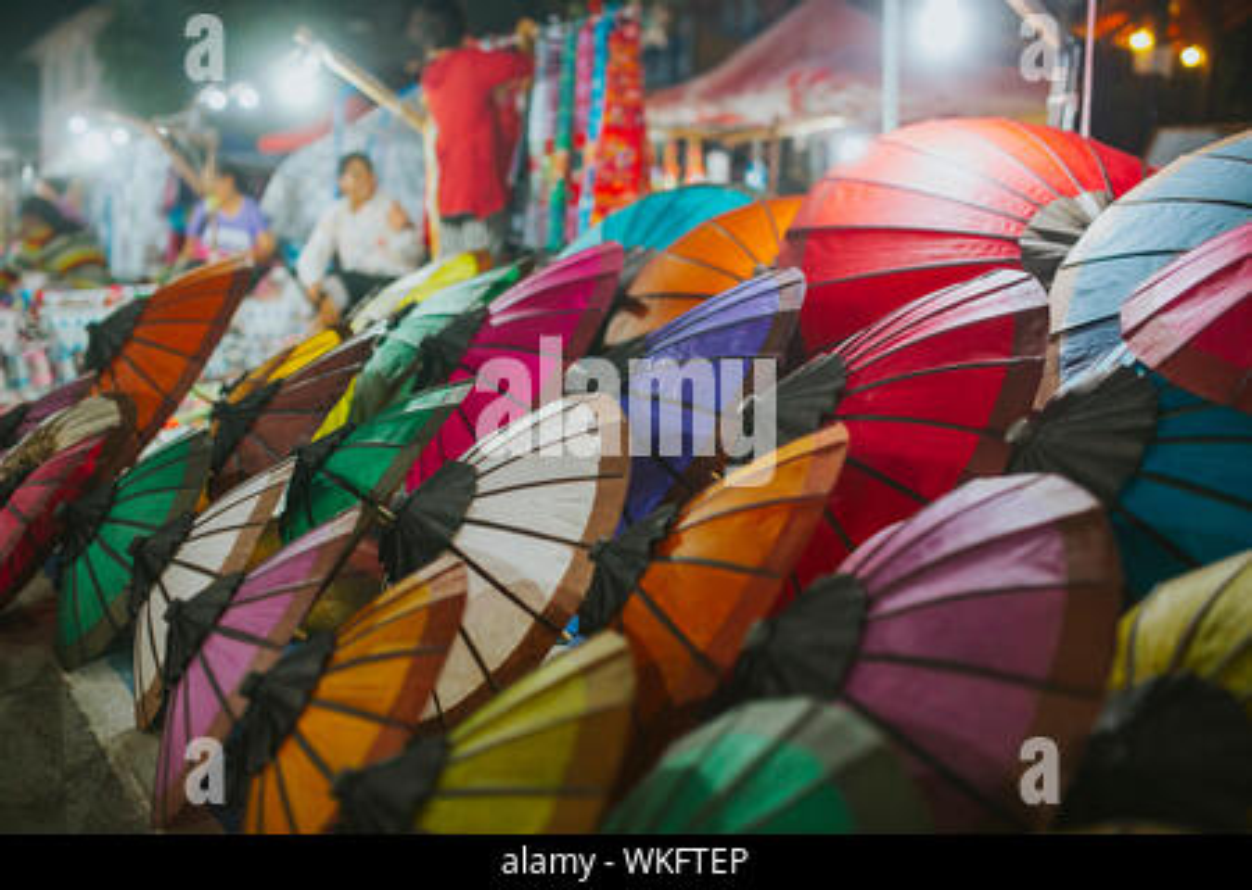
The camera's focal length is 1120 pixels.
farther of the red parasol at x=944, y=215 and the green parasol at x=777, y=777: the red parasol
